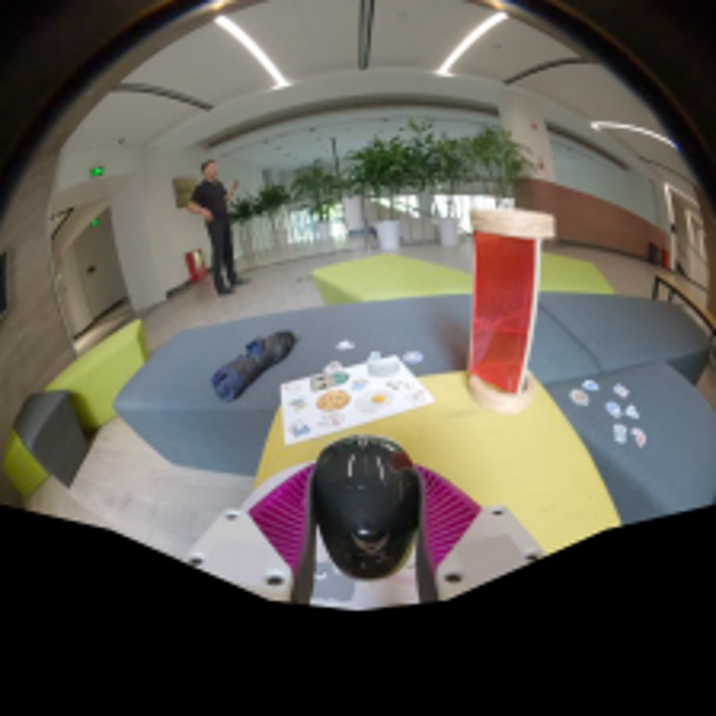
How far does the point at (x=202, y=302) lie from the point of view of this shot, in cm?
313.9
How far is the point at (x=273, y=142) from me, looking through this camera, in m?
4.656
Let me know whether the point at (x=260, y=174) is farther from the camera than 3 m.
Yes.
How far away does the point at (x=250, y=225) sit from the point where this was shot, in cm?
529.2
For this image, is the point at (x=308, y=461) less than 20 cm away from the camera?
No.
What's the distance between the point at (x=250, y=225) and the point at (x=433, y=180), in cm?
396.9
